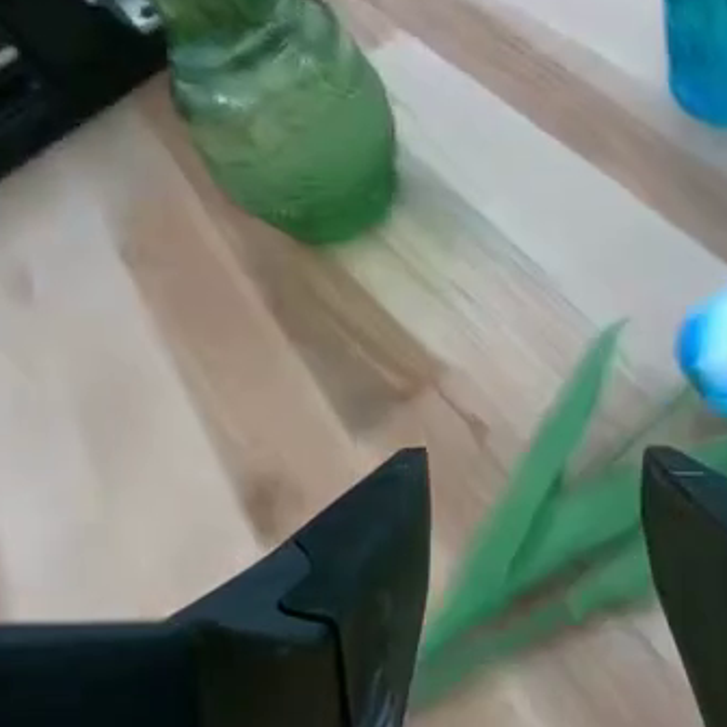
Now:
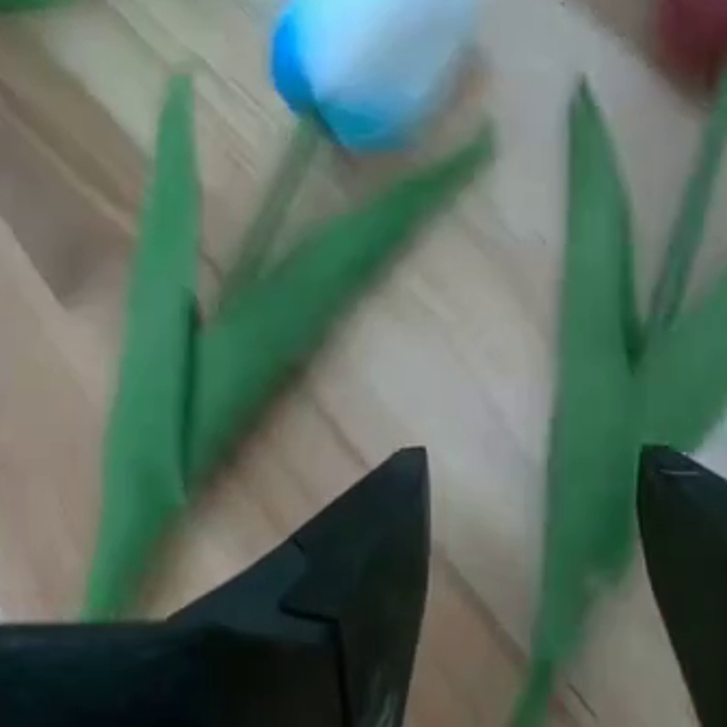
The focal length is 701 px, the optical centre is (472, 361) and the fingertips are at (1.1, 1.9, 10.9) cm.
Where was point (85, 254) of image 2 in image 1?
[372, 407]
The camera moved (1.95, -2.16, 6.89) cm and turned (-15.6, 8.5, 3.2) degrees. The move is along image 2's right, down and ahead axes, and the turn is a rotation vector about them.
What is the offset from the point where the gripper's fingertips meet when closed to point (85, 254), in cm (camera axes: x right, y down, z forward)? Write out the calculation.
Match in image 1: (372, 407)
Lens distortion: small
Corrected for the turn = (372, 407) rotated by (15.6, -8.5, -3.2) degrees = (257, 221)
Parallax in x = 257 − 85 = 172 px
Pixels from centre = 257 − 472 = -215 px
Depth = (focal length × move right − pixels from centre × move ahead) ÷ parallax = (701 × 1.95 − (-215) × 6.89) ÷ 172 = (1366.95 − (-1481.35)) ÷ 172 = 2848.3 ÷ 172 = 16.6 cm
Right of the camera = (x − centre x) × depth ÷ focal length = (85 − 472) × 16.6 ÷ 701 = -9.2 cm
Down from the camera = (y − centre y) × depth ÷ focal length = (254 − 361) × 16.6 ÷ 701 = -2.5 cm
From the fingertips = (right, down, depth) − fingertips = (-9.2, -2.5, 16.6) − (1.1, 1.9, 10.9) = (-10.3, -4.4, 5.7) cm
Between the fingers? no
